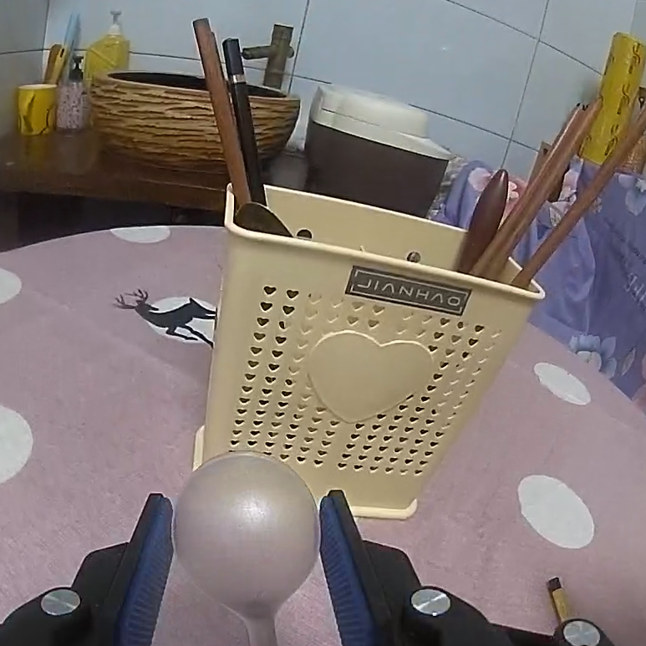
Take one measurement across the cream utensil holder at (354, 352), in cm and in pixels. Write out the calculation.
True size ≈ 15.4 cm
Opposite edges: (321, 496), (393, 212)
Size in pixels = √((393 - 321)² + (496 - 212)²) = 293 px
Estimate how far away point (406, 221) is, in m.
0.246
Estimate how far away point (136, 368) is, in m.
0.358
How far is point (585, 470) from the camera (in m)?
0.350
